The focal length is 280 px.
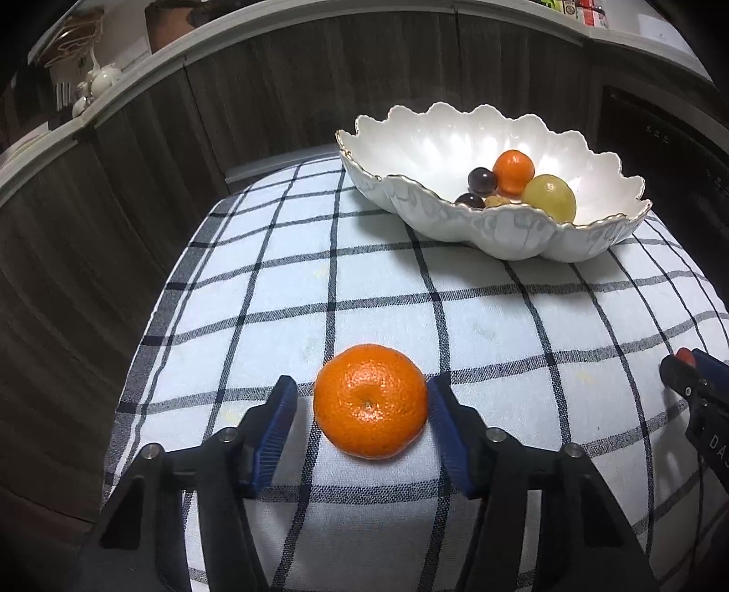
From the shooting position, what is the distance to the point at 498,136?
26.6cm

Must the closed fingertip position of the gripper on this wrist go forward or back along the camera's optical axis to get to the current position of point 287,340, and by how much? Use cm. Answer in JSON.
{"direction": "forward", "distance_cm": 2.4}

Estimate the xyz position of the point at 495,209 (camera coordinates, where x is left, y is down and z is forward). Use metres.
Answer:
(-0.061, -0.046, 0.112)

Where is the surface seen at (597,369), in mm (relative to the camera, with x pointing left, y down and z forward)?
(-133, 33, 113)

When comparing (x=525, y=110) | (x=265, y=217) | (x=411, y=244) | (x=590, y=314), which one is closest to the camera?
(x=590, y=314)

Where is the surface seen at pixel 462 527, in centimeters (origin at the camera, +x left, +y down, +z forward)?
(-4.1, 8.7, 8.2)

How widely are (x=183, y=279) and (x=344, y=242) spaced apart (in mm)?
141

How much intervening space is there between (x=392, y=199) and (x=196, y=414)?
0.17m

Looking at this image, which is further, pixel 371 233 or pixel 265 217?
pixel 265 217

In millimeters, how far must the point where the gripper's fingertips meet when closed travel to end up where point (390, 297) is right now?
59

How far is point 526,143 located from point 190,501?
17.30 inches

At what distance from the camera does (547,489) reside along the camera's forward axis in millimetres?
55

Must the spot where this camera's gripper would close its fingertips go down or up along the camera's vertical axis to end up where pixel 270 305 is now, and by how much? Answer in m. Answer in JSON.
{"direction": "up", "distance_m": 0.038}

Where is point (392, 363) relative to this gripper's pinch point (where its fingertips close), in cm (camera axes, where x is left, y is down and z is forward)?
(-1.2, -1.5, -2.8)

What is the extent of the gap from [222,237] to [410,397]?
234mm

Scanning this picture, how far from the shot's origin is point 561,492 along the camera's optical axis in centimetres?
4.7

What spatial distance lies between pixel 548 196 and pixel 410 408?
0.18 m

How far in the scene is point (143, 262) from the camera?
0.69 meters

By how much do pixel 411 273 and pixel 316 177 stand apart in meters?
0.20

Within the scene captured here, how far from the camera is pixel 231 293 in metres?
0.19

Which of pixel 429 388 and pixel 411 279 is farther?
pixel 411 279

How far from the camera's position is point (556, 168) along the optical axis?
231mm

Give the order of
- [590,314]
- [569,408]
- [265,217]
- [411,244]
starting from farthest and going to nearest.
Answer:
[265,217] > [411,244] > [590,314] > [569,408]

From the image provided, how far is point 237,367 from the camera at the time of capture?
146 millimetres

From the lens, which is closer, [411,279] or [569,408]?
[569,408]

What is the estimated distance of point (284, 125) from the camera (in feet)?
1.65

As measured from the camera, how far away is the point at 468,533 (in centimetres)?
7.9
